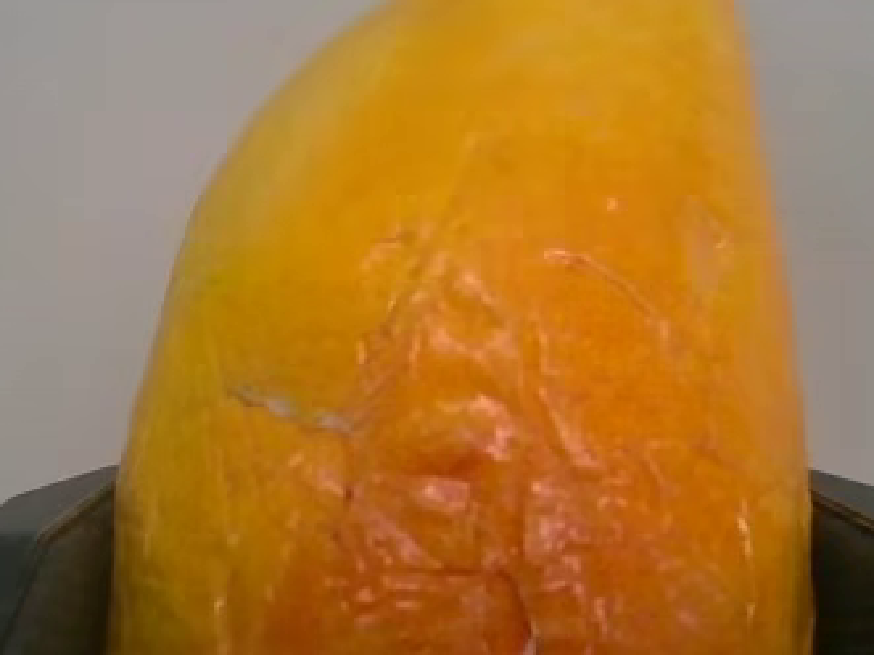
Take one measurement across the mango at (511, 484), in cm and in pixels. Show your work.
True size ≈ 5.0 cm
Edges: (120, 484), (806, 484)
Size in the image = 806 - 120 = 686 px
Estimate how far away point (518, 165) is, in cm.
7.0
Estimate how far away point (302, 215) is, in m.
0.073
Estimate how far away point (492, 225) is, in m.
0.069
